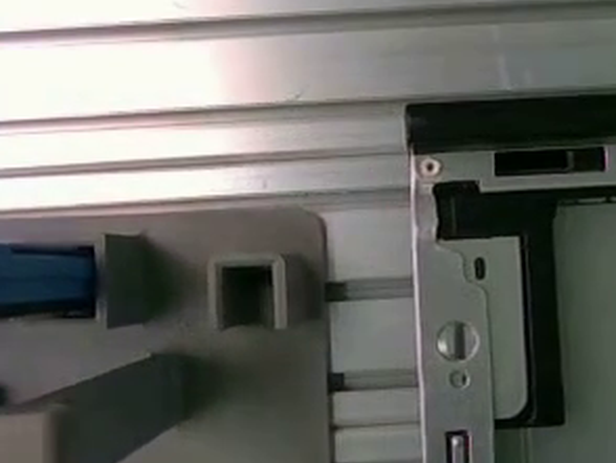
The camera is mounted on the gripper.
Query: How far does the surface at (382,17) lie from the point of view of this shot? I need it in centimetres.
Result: about 37 cm
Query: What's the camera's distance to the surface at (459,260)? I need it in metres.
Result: about 0.19 m
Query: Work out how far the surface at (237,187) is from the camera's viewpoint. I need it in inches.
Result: about 15 in
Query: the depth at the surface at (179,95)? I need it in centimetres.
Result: about 38 cm
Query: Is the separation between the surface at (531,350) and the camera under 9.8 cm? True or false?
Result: false
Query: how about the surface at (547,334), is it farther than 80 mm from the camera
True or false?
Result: true
